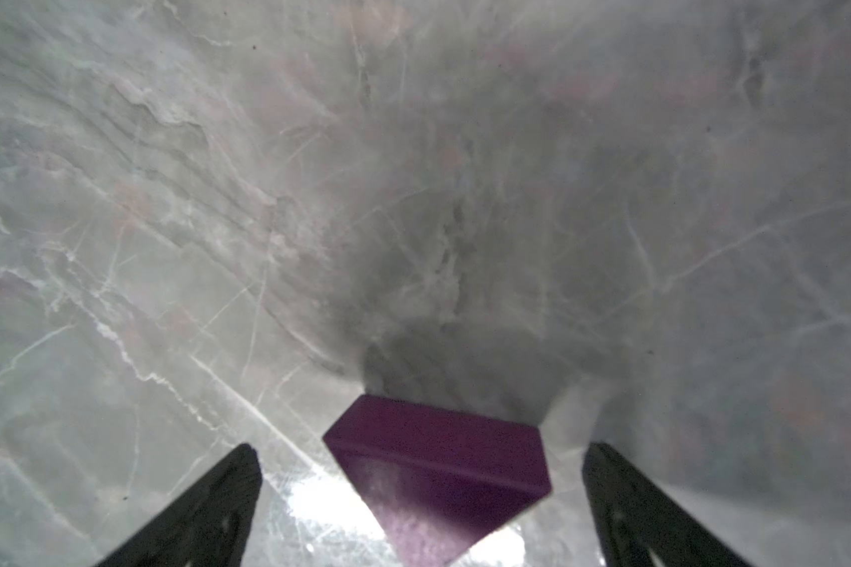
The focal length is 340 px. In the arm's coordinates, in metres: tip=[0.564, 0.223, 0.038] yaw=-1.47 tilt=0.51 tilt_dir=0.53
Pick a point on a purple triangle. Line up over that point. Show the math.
Purple triangle: pixel (435, 472)
Where the gripper would land: (419, 470)
Gap right in the picture ≈ 0.006 m
Gap up in the picture ≈ 0.004 m
Picture right, in the arm's axes = (cos(yaw), sin(yaw)) = (cos(-1.47), sin(-1.47)) = (0.101, -0.995)
Picture up, in the arm's axes = (-sin(yaw), cos(yaw)) = (0.995, 0.101)
Move = gap right × picture right + gap up × picture up = 0.006 × (0.101, -0.995) + 0.004 × (0.995, 0.101) = (0.005, -0.006) m
Target = tip + move = (0.564, 0.223) + (0.005, -0.006) = (0.569, 0.217) m
Length of the move = √(0.005² + (-0.006)²) = 0.008 m
Already lined up (within 0.02 m)? 0.008 < 0.02, so yes
